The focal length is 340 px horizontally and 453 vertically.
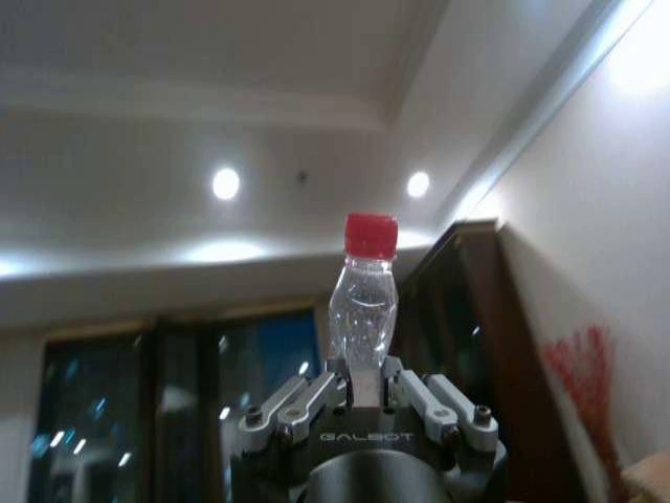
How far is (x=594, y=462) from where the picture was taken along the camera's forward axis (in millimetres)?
2177

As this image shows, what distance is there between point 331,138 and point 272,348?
1957 millimetres

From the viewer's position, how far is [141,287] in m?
2.754

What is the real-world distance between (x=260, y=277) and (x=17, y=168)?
1703 mm

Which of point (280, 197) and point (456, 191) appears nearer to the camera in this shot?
point (280, 197)

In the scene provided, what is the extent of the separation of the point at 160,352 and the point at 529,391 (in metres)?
3.159

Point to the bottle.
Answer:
[365, 303]

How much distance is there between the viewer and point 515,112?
2.599m

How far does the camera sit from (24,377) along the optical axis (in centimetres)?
275.5

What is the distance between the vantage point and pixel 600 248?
2096mm

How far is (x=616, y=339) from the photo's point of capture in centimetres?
203.2

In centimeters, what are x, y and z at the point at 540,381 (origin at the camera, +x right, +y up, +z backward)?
(145.3, -66.3, -242.1)

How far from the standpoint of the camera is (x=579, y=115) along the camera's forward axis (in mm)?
2178

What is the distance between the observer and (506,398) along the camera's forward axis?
7.566ft

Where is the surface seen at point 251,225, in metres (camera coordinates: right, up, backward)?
(-0.722, 0.205, -2.857)

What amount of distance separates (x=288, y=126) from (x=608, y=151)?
6.441ft

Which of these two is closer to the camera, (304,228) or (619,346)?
(619,346)

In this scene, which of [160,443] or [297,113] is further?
[160,443]
